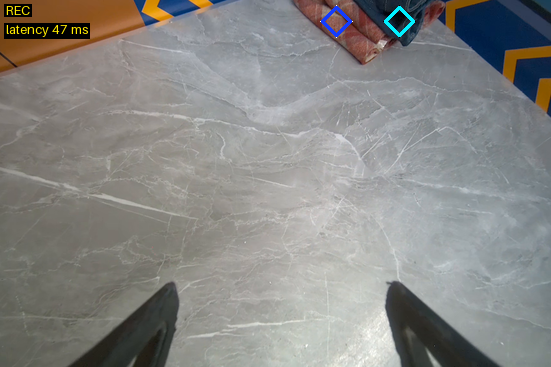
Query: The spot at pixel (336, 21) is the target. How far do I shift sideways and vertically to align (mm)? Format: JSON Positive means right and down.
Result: {"right_mm": 102, "down_mm": -143}
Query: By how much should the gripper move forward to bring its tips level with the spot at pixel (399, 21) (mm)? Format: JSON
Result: {"answer_mm": 356}
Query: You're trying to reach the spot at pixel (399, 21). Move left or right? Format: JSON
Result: {"answer": "right"}
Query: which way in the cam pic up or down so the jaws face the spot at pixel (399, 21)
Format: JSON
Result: {"answer": "up"}
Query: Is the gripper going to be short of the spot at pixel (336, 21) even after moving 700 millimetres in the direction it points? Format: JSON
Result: {"answer": false}
